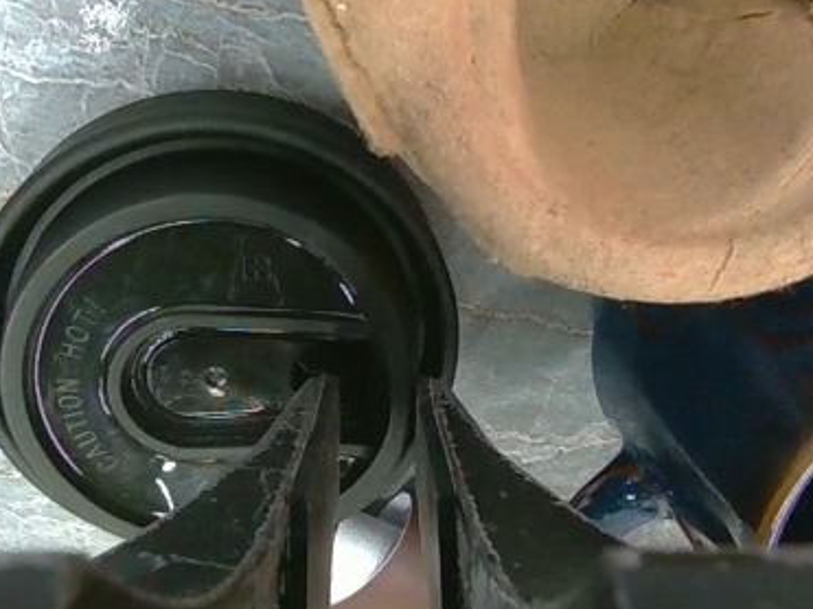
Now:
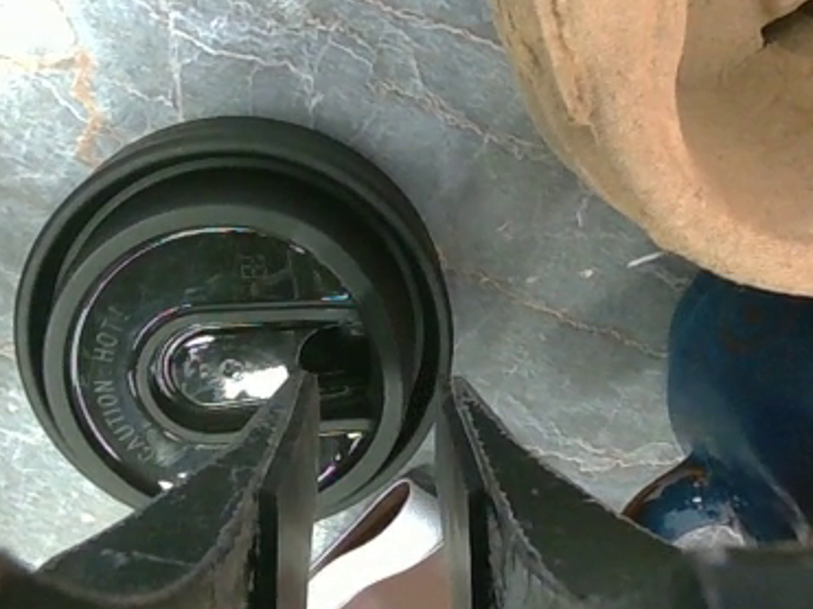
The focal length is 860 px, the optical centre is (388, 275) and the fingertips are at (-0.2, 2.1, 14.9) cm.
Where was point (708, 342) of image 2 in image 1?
[626, 328]
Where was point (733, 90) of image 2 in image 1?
[605, 57]
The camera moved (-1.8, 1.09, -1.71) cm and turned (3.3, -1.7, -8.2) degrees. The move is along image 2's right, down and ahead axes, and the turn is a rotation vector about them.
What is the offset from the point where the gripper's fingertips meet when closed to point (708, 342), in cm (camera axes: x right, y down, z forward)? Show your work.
Same point in image 1: (626, 328)
Lens distortion: small
With the camera's turn undone = (626, 328) rotated by (-3.3, 1.7, 8.2) degrees = (641, 414)
Parallax in y = 414 − 342 = 72 px
Pixels from centre = 414 − 275 = 139 px
Depth = (focal length × move down − pixels from centre × move ahead) / parallax = (860 × 1.09 − 139 × (-1.71)) / 72 = (937.4 − (-237.69)) / 72 = 1175.09 / 72 = 16.3 cm
Right of the camera = (x − centre x) × depth / focal length = (708 − 388) × 16.3 / 860 = 6.1 cm
Down from the camera = (y − centre y) × depth / focal length = (342 − 275) × 16.3 / 860 = 1.3 cm
Offset = (right, down, depth) − fingertips = (6.1, 1.3, 16.3) − (-0.2, 2.1, 14.9) = (6.3, -0.8, 1.4) cm
Between the fingers? no
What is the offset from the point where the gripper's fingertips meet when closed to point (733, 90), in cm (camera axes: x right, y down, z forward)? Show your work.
Same point in image 1: (605, 57)
Lens distortion: small
With the camera's turn undone = (605, 57) rotated by (-3.3, 1.7, 8.2) degrees = (655, 142)
Parallax in x = 655 − 733 = -78 px
Pixels from centre = 655 − 388 = 267 px
Depth = (focal length × move right − pixels from centre × move ahead) / parallax = (860 × (-1.8) − 267 × (-1.71)) / (-78) = (-1548 − (-456.57)) / (-78) = -1091.43 / (-78) = 14.0 cm
Right of the camera = (x − centre x) × depth / focal length = (733 − 388) × 14.0 / 860 = 5.6 cm
Down from the camera = (y − centre y) × depth / focal length = (90 − 275) × 14.0 / 860 = -3.0 cm
Offset = (right, down, depth) − fingertips = (5.6, -3.0, 14.0) − (-0.2, 2.1, 14.9) = (5.8, -5.1, -0.9) cm
Between the fingers? no
